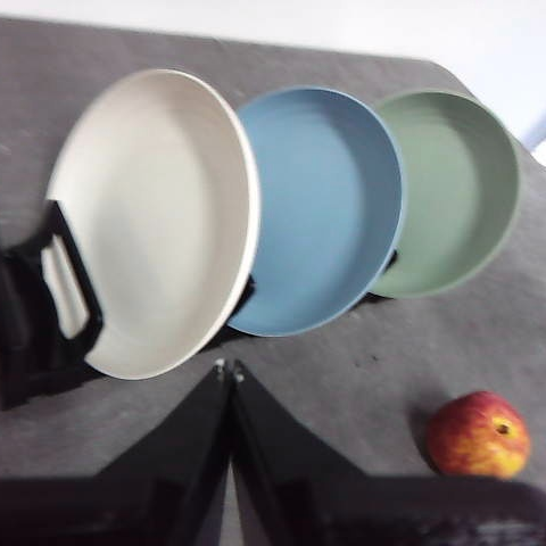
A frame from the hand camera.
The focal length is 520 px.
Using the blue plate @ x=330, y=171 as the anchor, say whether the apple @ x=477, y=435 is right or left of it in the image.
right
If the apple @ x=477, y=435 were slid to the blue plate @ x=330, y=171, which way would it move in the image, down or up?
up
